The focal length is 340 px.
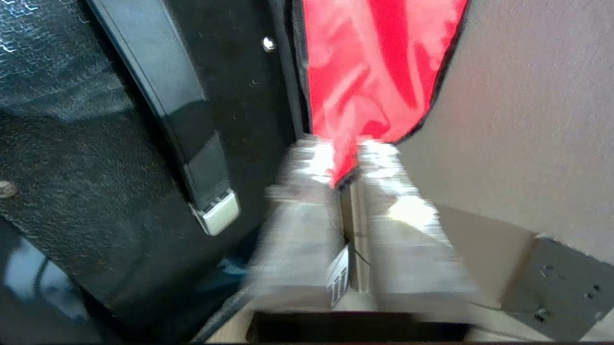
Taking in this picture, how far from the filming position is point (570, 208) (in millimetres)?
347

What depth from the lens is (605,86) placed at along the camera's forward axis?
0.883ft

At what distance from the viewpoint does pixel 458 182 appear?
42.9cm

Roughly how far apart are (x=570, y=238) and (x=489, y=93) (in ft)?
0.609

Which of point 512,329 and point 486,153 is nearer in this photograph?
point 486,153

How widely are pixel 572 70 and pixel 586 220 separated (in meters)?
0.161

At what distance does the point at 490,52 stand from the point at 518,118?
0.236 feet

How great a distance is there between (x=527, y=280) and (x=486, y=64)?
0.292 metres

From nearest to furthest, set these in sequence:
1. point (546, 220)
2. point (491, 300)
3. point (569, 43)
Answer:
point (569, 43) < point (546, 220) < point (491, 300)

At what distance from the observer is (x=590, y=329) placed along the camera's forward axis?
0.411 meters

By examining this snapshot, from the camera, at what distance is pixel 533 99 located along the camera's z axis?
0.312m

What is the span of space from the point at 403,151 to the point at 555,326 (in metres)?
0.307

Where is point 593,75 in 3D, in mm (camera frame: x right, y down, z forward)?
(232, -79, 270)

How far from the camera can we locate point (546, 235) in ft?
1.257

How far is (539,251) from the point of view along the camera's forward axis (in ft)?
1.306

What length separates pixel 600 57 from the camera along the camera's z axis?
261mm

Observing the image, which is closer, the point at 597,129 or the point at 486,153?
the point at 597,129

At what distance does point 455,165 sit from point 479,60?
0.136 m

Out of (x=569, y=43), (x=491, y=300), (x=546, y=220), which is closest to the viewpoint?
(x=569, y=43)

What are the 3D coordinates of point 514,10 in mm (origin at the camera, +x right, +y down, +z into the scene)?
(175, -137, 283)

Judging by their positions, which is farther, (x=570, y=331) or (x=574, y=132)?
(x=570, y=331)

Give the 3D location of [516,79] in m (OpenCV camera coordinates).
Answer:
(0.195, -0.087, 0.313)

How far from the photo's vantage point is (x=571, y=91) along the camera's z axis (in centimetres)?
28.7
